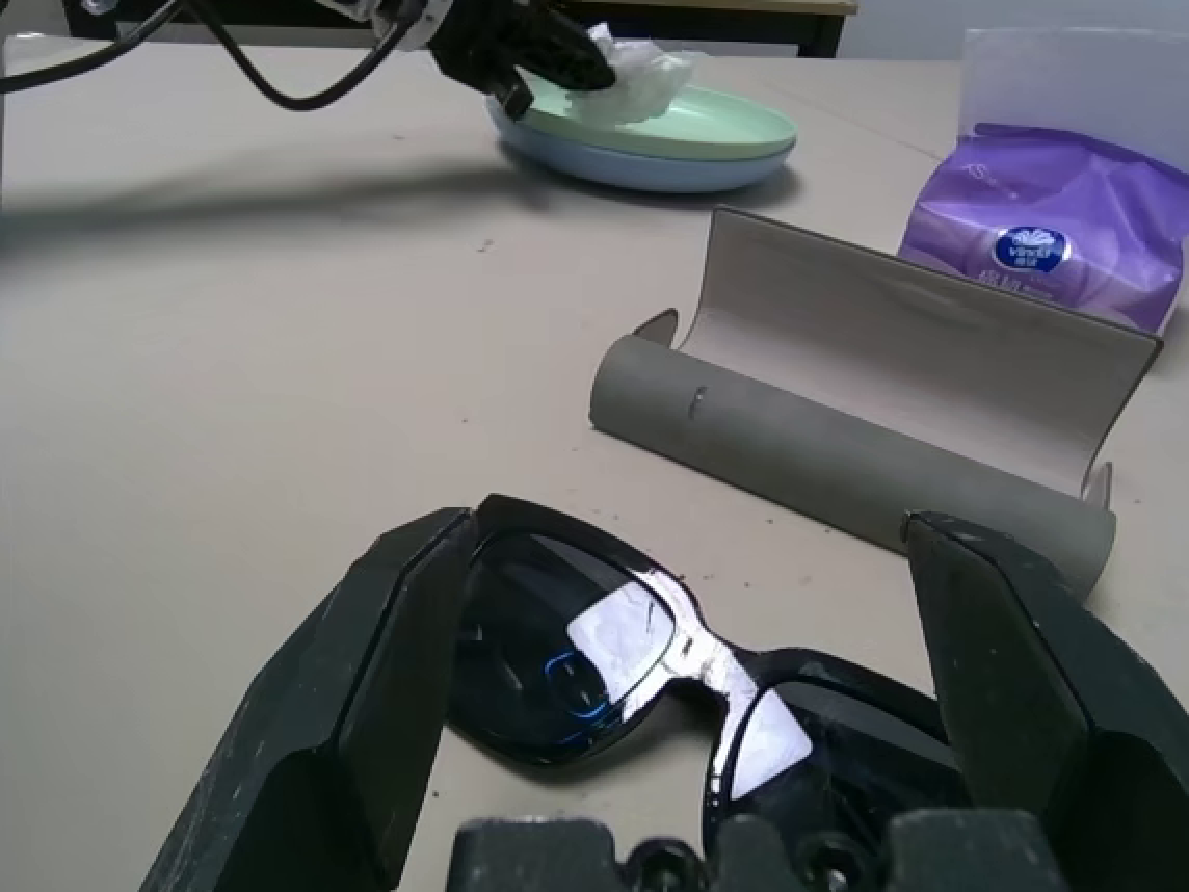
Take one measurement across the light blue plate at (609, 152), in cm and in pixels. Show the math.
Real span ≈ 15.0 cm
Endpoints: (501, 137), (767, 174)
Span in pixels = √((767 - 501)² + (174 - 137)²) = 269 px
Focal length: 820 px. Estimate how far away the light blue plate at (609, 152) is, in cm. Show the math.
Distance = focal length · real span / span in pixels = 820 · 15.0 / 269 = 45.7 cm
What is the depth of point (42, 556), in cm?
18.5
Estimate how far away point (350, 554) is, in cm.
20.0
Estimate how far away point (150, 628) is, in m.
0.174
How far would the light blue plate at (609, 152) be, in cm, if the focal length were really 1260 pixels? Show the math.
Distance = focal length · real span / span in pixels = 1260 · 15.0 / 269 = 70.3 cm
